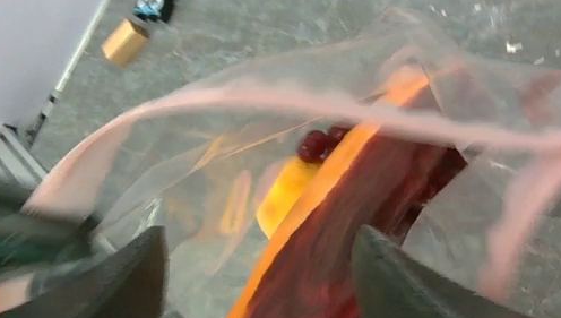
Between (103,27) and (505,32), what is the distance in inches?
19.41

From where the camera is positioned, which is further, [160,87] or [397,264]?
[160,87]

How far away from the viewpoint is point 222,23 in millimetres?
540

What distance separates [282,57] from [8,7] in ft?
1.356

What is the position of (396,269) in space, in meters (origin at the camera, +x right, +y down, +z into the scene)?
(0.025, 0.024, 0.106)

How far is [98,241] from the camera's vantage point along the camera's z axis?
0.430 feet

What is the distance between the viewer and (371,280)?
0.126 metres

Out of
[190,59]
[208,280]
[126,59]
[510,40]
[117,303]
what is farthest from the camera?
[126,59]

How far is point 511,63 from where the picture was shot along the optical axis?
376 mm

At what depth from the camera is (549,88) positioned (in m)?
0.359

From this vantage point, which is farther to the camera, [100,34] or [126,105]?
[100,34]

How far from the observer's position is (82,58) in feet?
2.162

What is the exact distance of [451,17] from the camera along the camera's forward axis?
0.409m

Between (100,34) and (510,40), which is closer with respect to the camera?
(510,40)

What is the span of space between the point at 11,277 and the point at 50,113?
1.964 feet

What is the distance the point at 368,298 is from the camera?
13.0cm

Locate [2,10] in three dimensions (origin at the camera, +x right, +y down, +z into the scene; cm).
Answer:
(-37.0, -19.7, 64.6)

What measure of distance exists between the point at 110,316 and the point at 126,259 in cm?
2.0

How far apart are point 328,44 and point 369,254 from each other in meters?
0.358

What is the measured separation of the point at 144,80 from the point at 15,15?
0.235m

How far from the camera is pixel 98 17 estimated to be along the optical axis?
660mm

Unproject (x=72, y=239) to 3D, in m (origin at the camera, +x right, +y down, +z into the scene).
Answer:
(-0.053, 0.021, 0.123)

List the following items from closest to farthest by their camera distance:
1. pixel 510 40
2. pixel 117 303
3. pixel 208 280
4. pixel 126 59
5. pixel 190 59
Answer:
pixel 117 303 < pixel 510 40 < pixel 208 280 < pixel 190 59 < pixel 126 59
